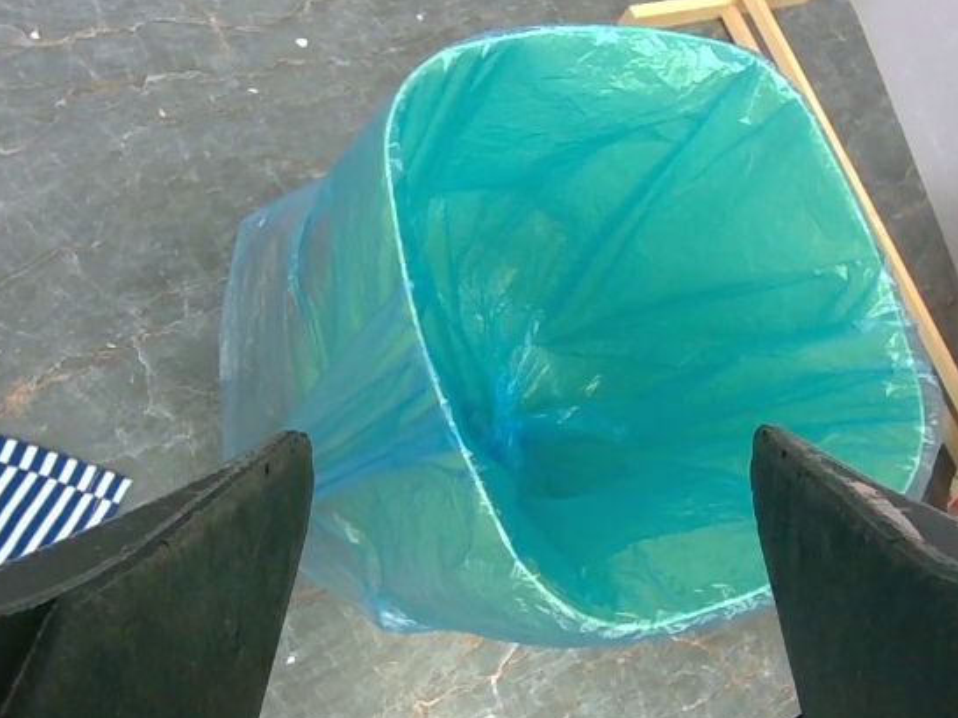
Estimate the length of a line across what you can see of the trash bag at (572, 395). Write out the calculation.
True size ≈ 19.8 cm
Endpoints: (422, 65), (679, 631)
Apparent size = √((679 − 422)² + (631 − 65)²) = 622 px
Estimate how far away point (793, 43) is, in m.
0.780
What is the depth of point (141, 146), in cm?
45.5
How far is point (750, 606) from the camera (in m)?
0.246
